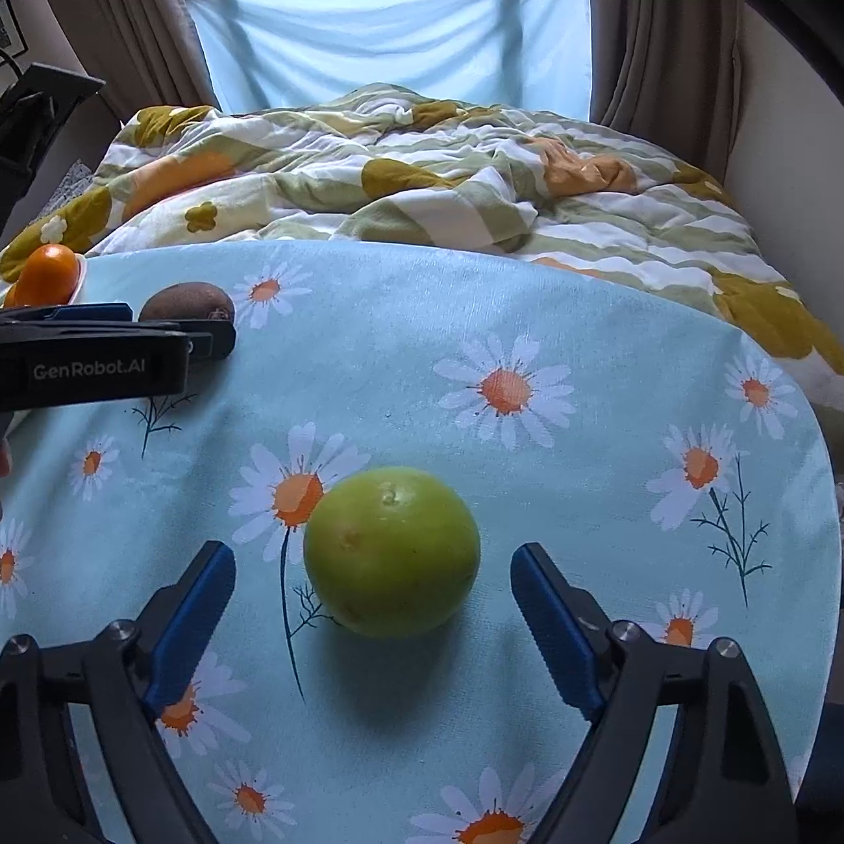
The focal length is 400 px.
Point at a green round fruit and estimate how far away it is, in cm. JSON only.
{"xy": [392, 552], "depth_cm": 9.5}
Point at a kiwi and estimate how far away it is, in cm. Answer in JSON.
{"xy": [187, 302], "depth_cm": 17.6}
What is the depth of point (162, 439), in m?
0.181
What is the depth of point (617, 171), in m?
0.507
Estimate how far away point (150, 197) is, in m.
0.640
